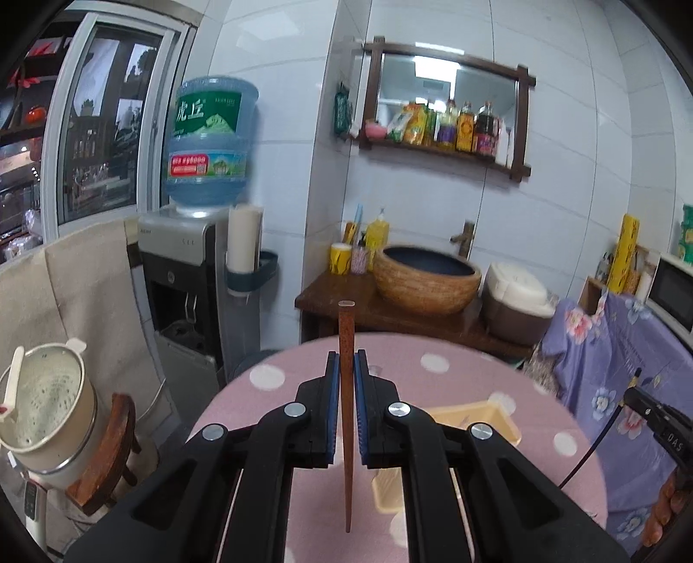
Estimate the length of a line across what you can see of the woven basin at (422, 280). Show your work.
True size ≈ 34.7 cm
Edge pixels: (373, 267), (476, 295)
Apparent size = √((476 − 373)² + (295 − 267)²) = 107 px
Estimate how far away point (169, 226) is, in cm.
58.5
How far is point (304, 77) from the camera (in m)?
0.617
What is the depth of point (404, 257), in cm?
101.6
